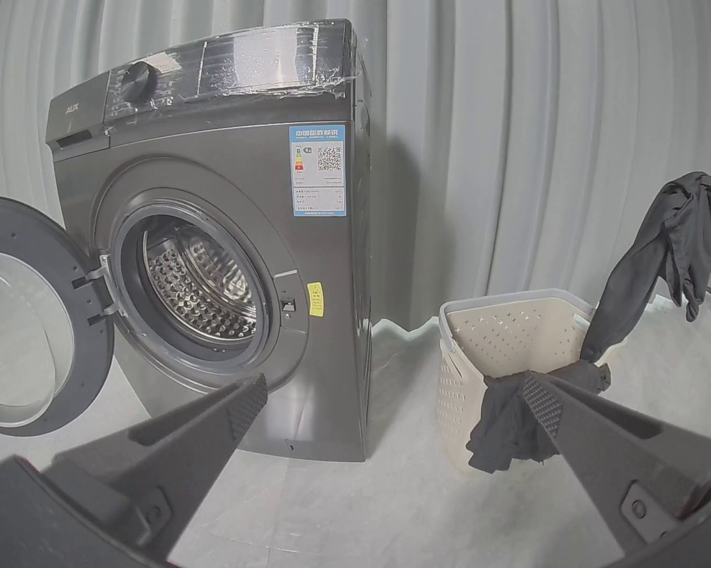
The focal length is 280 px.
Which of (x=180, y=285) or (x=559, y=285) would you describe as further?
(x=559, y=285)

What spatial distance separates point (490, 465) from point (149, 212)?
2.289 feet

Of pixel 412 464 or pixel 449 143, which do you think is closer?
pixel 412 464

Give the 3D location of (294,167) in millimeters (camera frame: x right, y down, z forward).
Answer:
(-76, -139, 313)

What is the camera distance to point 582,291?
0.98 meters

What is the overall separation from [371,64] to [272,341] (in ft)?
2.58

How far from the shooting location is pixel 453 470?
59.1cm

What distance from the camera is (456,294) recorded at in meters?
1.03

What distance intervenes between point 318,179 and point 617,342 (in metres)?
0.61

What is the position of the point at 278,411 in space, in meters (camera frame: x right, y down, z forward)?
(-0.157, 0.259, 0.541)

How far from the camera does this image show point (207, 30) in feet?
2.10

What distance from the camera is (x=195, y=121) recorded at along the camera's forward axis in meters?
0.29

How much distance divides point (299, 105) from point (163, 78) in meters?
0.21

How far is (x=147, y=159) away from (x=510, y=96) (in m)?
0.97

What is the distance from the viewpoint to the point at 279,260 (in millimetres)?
384

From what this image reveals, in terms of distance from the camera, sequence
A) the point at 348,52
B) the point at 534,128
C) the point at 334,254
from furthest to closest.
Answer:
the point at 534,128, the point at 334,254, the point at 348,52

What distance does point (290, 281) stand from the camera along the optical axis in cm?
39.8

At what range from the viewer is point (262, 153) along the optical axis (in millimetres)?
308

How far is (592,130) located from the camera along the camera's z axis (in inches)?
25.35

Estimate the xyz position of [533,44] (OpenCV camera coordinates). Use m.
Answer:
(0.557, -0.749, 0.557)

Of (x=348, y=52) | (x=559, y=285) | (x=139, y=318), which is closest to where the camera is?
(x=348, y=52)

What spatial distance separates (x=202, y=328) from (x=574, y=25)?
1.45 meters
